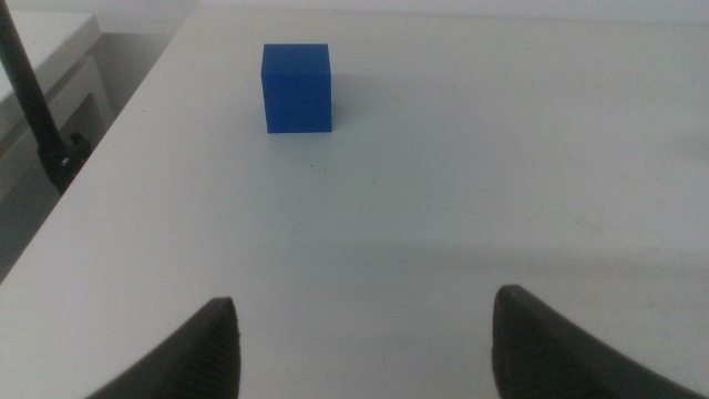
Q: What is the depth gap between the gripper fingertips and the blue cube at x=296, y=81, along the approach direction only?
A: Approximately 27.3cm
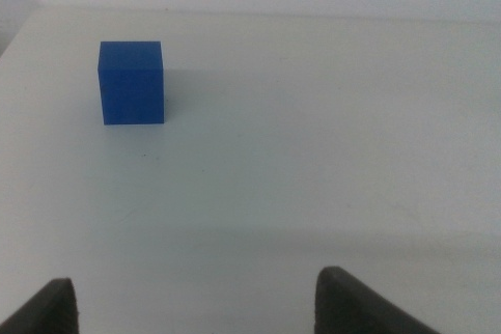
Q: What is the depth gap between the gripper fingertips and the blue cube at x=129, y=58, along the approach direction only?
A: Approximately 28.8cm
